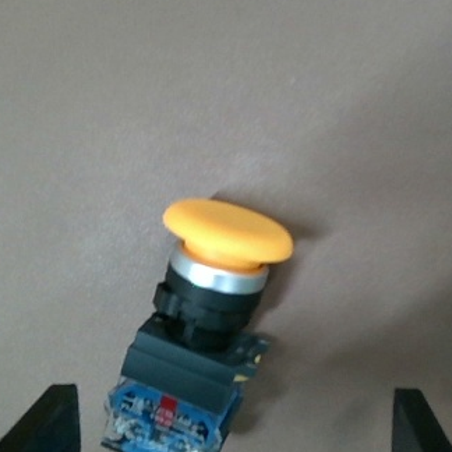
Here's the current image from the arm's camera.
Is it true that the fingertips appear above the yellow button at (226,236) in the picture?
no
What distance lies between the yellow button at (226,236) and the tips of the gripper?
2.1 in
